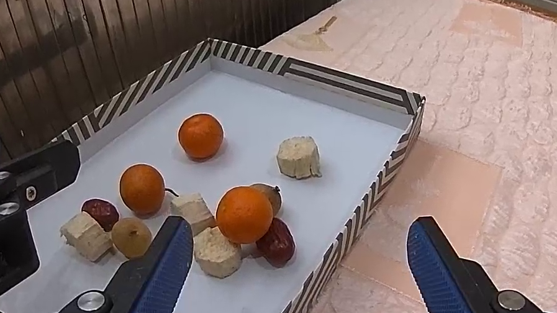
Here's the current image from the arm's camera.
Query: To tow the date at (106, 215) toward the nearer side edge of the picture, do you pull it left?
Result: yes
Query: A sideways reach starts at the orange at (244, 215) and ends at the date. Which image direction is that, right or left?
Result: left
